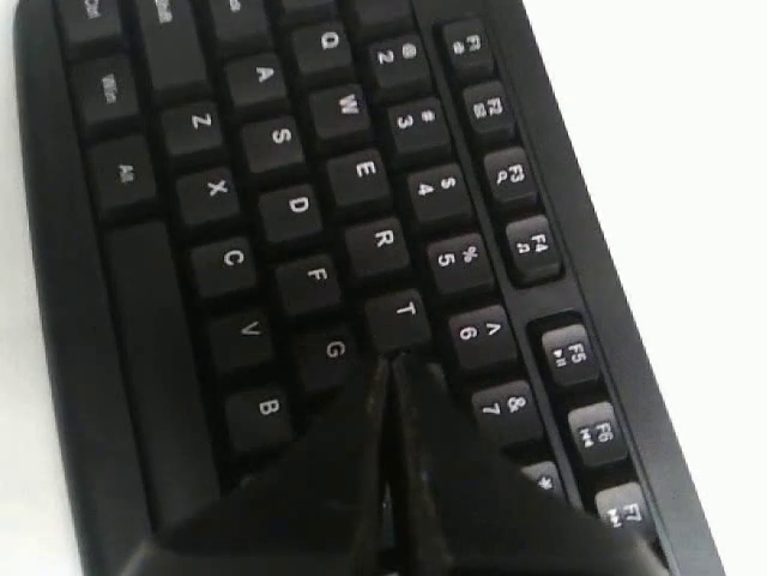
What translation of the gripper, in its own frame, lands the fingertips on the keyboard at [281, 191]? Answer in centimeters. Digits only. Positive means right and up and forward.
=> (-2.7, 3.8, 4.7)
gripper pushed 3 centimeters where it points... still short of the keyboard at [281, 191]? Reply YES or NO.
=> YES
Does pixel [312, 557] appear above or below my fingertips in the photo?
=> below
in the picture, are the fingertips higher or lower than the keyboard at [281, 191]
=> lower
